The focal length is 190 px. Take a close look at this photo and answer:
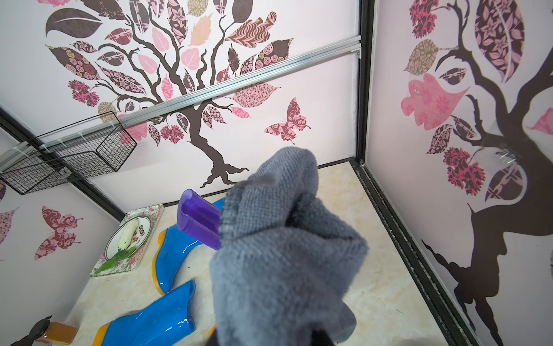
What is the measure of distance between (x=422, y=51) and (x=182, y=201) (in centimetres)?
66.0

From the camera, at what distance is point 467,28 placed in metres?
0.29

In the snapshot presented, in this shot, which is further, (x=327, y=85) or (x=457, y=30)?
(x=327, y=85)

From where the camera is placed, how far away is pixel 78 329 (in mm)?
633

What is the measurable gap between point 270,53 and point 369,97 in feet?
1.21

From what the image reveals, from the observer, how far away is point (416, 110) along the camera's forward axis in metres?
0.45

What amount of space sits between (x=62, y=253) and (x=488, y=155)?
129.2 cm

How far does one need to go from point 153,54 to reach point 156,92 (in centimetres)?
11.8

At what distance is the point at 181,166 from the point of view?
88.0cm

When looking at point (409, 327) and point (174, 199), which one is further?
point (174, 199)

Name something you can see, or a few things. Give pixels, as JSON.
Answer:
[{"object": "grey cloth", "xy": [287, 255]}]

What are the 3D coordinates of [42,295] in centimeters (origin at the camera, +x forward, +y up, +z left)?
(67.9, -42.6, 79.9)

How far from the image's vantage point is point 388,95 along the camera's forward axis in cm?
55.8

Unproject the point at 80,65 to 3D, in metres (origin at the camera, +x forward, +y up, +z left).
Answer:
(0.609, 0.297, 0.597)

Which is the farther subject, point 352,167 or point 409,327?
point 352,167

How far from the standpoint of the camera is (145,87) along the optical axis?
66.2 centimetres

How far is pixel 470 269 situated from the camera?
39.7 cm

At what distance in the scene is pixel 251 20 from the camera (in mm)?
566
